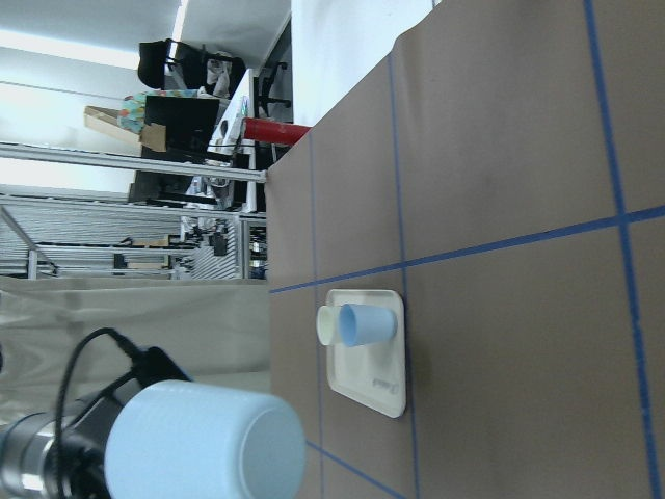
1. Hey, which is nearer the camera, the spot at pixel x=561, y=449 or the spot at pixel x=8, y=448?
Of the spot at pixel x=561, y=449 and the spot at pixel x=8, y=448, the camera is closer to the spot at pixel x=8, y=448.
2. Hey, which is nearer the camera, the spot at pixel x=340, y=367 or the spot at pixel x=484, y=157?
Of the spot at pixel x=340, y=367 and the spot at pixel x=484, y=157, the camera is closer to the spot at pixel x=484, y=157.
3. Hey, which is nearer the camera, the spot at pixel x=312, y=353 or the spot at pixel x=162, y=137?
Of the spot at pixel x=312, y=353 and the spot at pixel x=162, y=137, the camera is closer to the spot at pixel x=312, y=353.
4. distance camera the spot at pixel x=9, y=439
I need it in mm.
From the viewpoint of this photo, the spot at pixel x=9, y=439 is 368 mm away.
